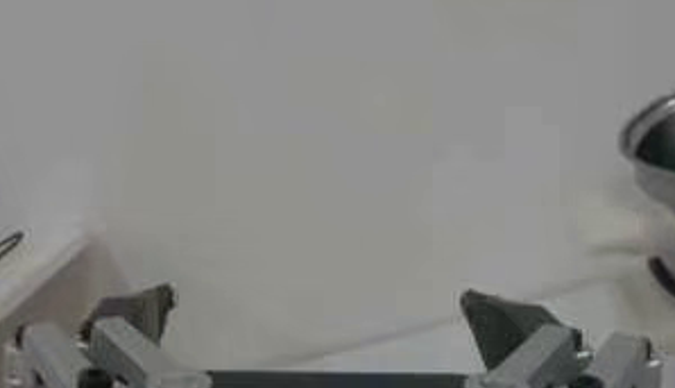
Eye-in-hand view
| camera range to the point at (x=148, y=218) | 807 millimetres. |
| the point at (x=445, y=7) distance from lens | 727 millimetres. |
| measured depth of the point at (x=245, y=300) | 817 millimetres. |
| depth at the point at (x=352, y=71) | 750 millimetres. |
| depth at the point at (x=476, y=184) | 765 millimetres. |
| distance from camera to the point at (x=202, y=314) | 825 millimetres. |
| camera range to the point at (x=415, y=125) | 757 millimetres. |
